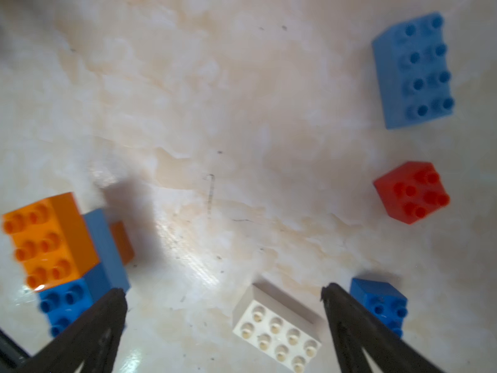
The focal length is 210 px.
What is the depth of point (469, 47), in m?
0.16
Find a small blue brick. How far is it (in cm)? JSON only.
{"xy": [65, 301], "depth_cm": 12.3}
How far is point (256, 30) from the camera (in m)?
0.16
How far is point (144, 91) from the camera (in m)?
0.17
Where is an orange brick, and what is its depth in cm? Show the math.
Pixel: (46, 228)
Edges: (35, 202), (66, 282)
Size in the image = √((66 - 35)² + (282 - 202)²) = 86 px
Actual size ≈ 4.7 cm
Distance from the camera = focal length · actual size / size in the image = 210 · 4.7 / 86 = 11.5 cm
